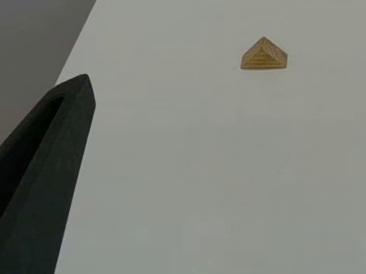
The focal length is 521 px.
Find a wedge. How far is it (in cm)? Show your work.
Pixel: (264, 54)
Opposite edges: (244, 53), (285, 53)
Span in pixels = 285 - 244 = 41 px
True span ≈ 4.3 cm
Depth = focal length * true span / span in pixels = 521 * 4.3 / 41 = 54.6 cm
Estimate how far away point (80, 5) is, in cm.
78.7
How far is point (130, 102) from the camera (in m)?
0.515
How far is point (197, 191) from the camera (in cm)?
42.1
